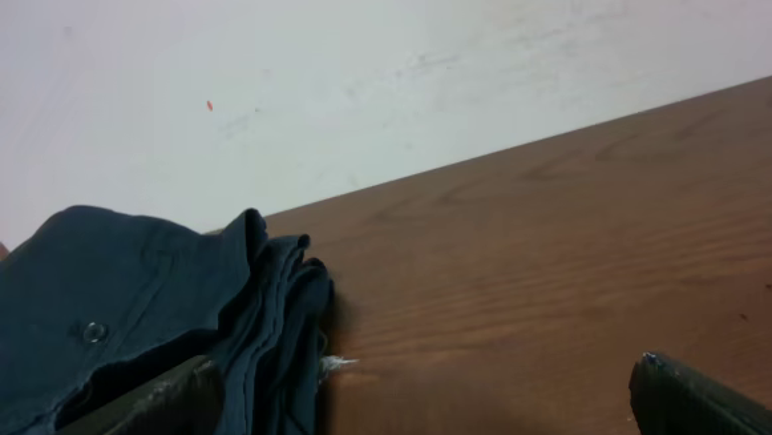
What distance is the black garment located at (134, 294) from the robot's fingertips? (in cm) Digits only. 30.5
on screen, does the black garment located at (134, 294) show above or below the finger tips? above
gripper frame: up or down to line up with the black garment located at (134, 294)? down
